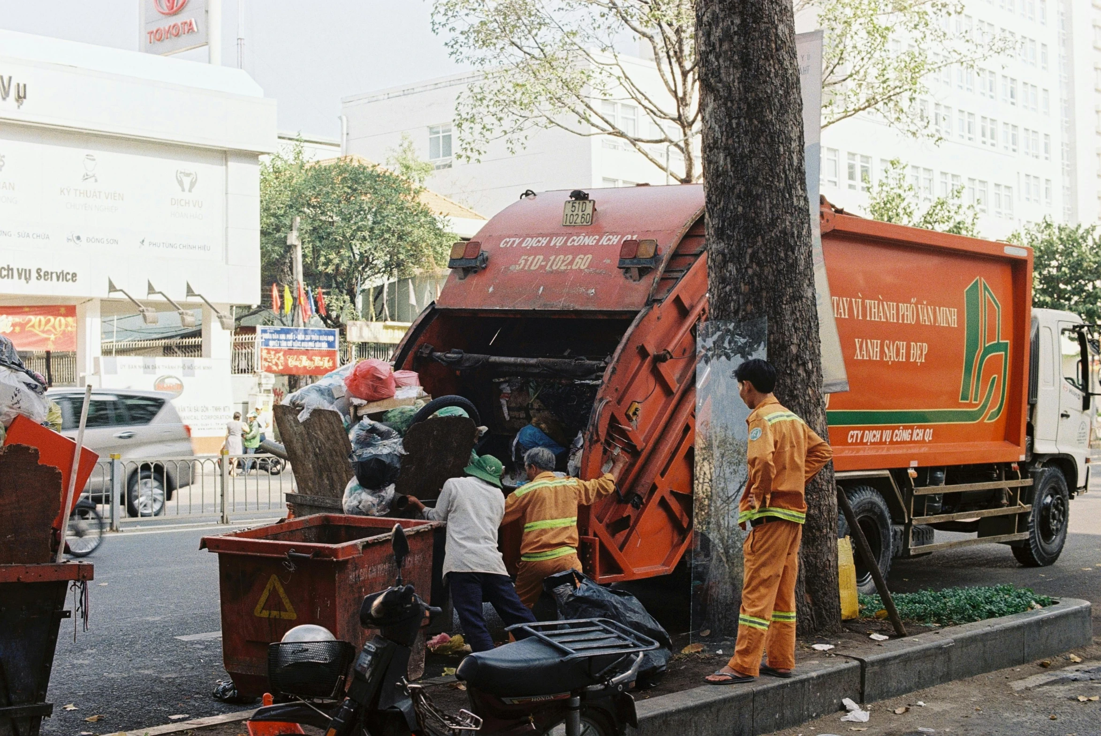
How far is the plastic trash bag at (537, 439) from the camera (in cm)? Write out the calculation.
Edge pixels: (520, 429), (557, 456)
True size ≈ 28.5 cm
Size in pixels = sqrt((557 - 520)^2 + (456 - 429)^2) = 46 px
Focal length ≈ 1150 px
Depth = focal length * true size / size in pixels = 1150 * 28.5 / 46 = 712.5 cm
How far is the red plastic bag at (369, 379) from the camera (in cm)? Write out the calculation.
Edge pixels: (343, 380), (394, 380)
True size ≈ 30.5 cm
Size in pixels = 394 - 343 = 51 px
Depth = focal length * true size / size in pixels = 1150 * 30.5 / 51 = 687.7 cm
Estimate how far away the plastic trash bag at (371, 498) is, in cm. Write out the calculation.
Edge pixels: (343, 495), (394, 495)
True size ≈ 26.5 cm
Size in pixels = 394 - 343 = 51 px
Depth = focal length * true size / size in pixels = 1150 * 26.5 / 51 = 597.5 cm
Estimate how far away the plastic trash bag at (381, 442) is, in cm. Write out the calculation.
Edge pixels: (349, 439), (402, 439)
True size ≈ 29.7 cm
Size in pixels = 402 - 349 = 53 px
Depth = focal length * true size / size in pixels = 1150 * 29.7 / 53 = 644.4 cm
